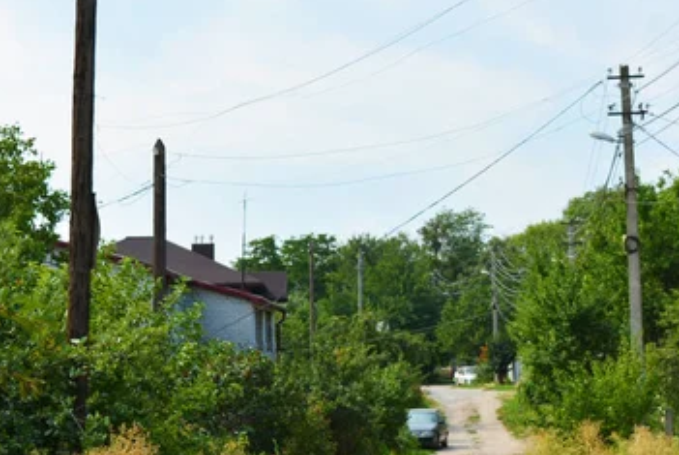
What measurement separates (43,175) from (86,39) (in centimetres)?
2211

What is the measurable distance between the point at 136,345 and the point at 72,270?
5.14 feet

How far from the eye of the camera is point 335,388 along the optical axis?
123 feet

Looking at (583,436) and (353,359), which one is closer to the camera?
(583,436)

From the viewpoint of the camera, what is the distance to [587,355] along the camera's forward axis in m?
34.7

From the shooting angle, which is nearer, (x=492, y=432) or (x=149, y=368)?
(x=149, y=368)

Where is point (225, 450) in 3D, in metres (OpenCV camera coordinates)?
(-1.86, 3.64, 19.80)

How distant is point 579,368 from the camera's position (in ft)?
95.9

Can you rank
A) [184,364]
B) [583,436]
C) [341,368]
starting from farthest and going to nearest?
1. [341,368]
2. [583,436]
3. [184,364]

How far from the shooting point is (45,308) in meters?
5.29

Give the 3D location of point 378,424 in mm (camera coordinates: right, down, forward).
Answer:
(1394, 7121, 43464)

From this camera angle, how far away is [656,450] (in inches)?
762

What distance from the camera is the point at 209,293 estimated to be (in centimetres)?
5138

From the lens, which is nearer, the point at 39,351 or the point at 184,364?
the point at 39,351

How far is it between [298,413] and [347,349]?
8.94m

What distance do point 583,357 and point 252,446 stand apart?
34.9ft

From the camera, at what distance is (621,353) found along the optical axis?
27700mm

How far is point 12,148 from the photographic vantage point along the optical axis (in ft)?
125

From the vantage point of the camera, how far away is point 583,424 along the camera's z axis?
2479 centimetres

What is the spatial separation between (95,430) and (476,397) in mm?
62611

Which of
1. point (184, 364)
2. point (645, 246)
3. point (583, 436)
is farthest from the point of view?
point (645, 246)

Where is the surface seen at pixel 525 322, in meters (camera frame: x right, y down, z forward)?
(5.64, 2.88, 36.49)

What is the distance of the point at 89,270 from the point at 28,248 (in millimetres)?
14285
